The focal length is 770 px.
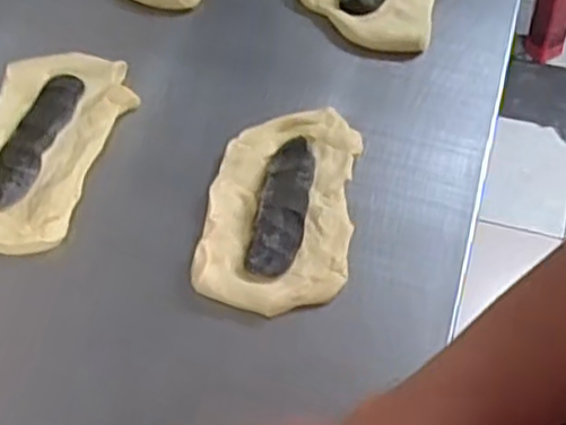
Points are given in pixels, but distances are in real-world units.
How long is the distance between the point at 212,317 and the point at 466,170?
0.822 ft

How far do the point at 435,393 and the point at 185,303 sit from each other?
9.90 inches

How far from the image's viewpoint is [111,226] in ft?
2.148

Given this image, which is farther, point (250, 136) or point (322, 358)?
point (250, 136)

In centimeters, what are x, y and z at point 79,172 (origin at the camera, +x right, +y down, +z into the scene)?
(-17.4, -3.4, 65.8)

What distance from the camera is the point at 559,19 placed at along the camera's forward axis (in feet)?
5.846

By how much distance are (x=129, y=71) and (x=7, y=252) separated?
0.671ft

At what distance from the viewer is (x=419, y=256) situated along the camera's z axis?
61.8 cm

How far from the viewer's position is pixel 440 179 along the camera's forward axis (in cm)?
65.7

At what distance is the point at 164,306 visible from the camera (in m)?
0.612

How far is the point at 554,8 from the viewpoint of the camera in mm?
1760

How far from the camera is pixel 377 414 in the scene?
1.427 ft

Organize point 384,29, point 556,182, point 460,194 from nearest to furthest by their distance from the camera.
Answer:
point 460,194 → point 384,29 → point 556,182

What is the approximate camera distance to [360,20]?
0.728 metres

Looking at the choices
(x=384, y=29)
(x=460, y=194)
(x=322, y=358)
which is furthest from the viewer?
(x=384, y=29)

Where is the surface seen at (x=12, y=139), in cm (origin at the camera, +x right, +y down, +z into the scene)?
(-23.3, -6.3, 66.3)

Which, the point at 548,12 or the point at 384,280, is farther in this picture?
the point at 548,12

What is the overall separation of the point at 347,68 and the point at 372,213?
0.157 metres

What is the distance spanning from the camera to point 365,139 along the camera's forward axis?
673 millimetres

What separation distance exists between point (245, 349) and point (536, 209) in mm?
1161

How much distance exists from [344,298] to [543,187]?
1158 mm

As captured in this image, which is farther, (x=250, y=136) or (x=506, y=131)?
(x=506, y=131)

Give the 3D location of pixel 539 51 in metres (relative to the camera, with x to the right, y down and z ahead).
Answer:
(0.626, -0.393, 1.882)
